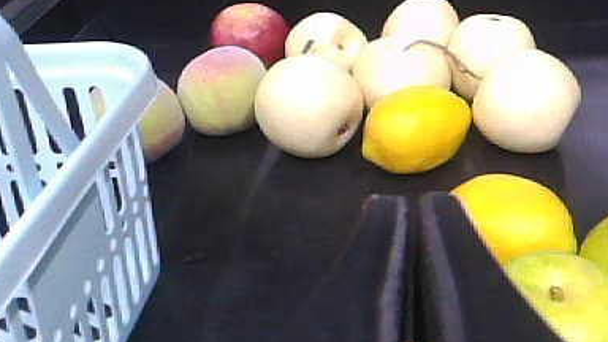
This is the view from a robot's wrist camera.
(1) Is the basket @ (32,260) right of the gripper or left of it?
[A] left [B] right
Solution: A
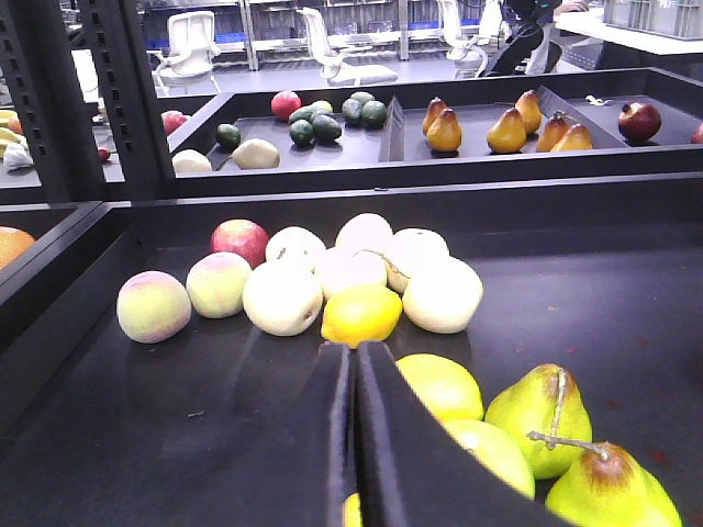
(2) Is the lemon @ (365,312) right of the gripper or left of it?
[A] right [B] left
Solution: A
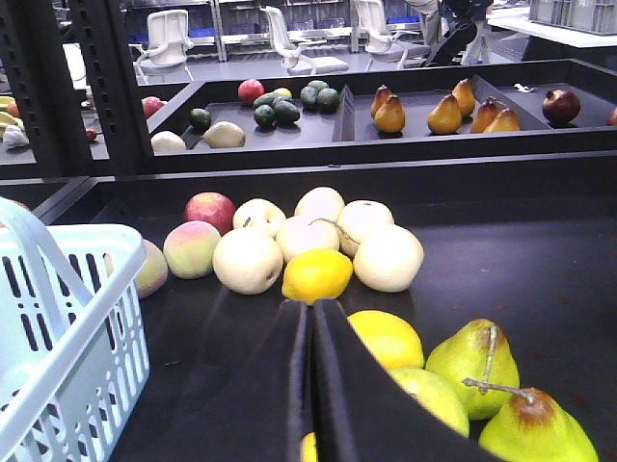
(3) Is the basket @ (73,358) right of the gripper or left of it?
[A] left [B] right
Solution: A
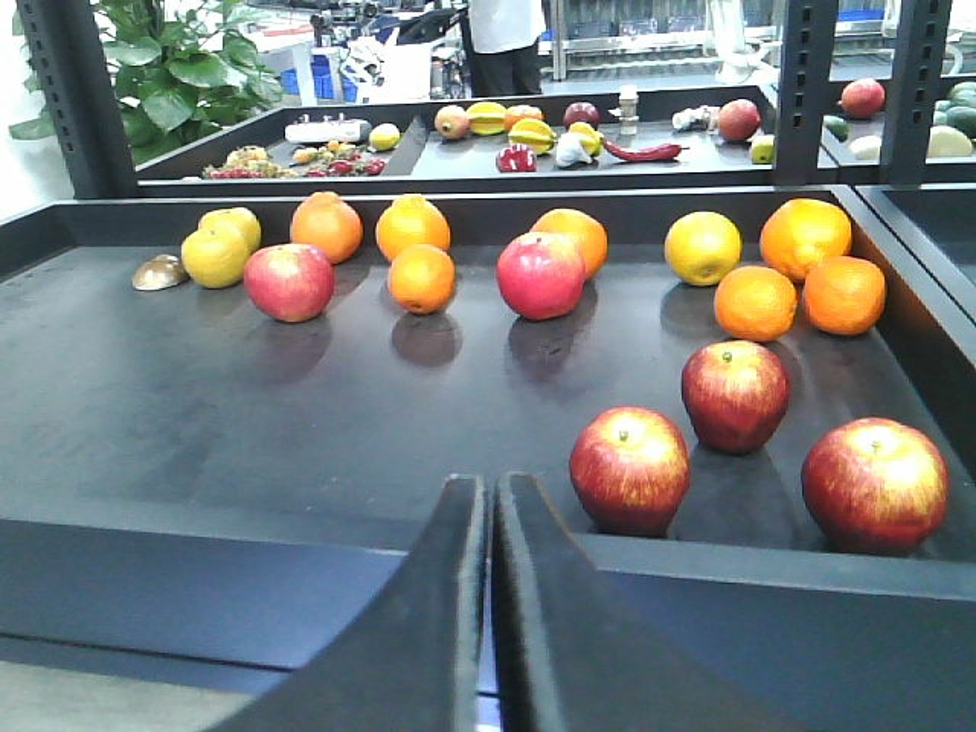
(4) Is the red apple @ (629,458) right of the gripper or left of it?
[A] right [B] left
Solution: A
